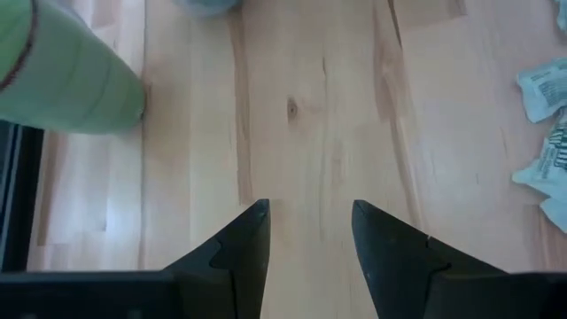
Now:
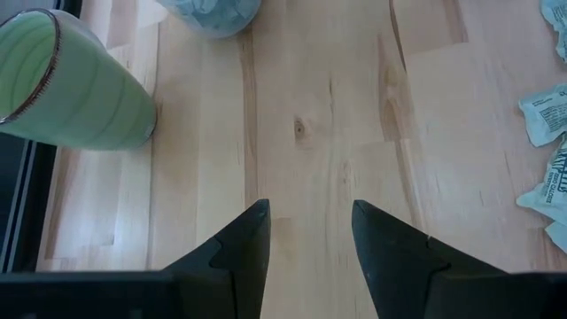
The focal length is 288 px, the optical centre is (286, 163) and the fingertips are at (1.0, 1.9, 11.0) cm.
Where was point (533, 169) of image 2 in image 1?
[529, 145]
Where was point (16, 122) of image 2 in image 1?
out of view
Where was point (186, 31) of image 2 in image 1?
[174, 8]
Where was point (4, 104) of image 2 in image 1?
out of view
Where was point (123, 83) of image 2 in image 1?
[109, 64]
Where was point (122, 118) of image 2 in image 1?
[109, 100]
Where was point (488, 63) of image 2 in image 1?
[486, 37]
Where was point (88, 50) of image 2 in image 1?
[71, 29]
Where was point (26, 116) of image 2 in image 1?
[4, 97]
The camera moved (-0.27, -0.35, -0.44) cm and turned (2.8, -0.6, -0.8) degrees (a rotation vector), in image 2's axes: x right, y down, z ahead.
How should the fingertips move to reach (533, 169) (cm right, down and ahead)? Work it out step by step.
Match in image 1: (529, 145)
Lens distortion: small
Without the rotation = (529, 145) rotated by (-2.8, 0.6, 0.8) degrees = (534, 162)
Disparity in y = 162 − 169 = -7 px, too small to triangulate
Depth by eye ≈ 16.9 cm
Right of the camera ≈ 14.7 cm
Down from the camera ≈ 0.4 cm
Offset = (right, down, depth) − fingertips = (14.7, 0.4, 16.9) − (1.0, 1.9, 11.0) = (13.7, -1.5, 5.9) cm
Between the fingers? no
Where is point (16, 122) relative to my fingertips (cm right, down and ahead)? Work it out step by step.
Match in image 1: out of view, so can't triangulate
Depth by eye ≈ 17.6 cm
Right of the camera ≈ -16.7 cm
Down from the camera ≈ -2.5 cm
Offset = (right, down, depth) − fingertips = (-16.7, -2.5, 17.6) − (1.0, 1.9, 11.0) = (-17.7, -4.4, 6.6) cm
Between the fingers? no
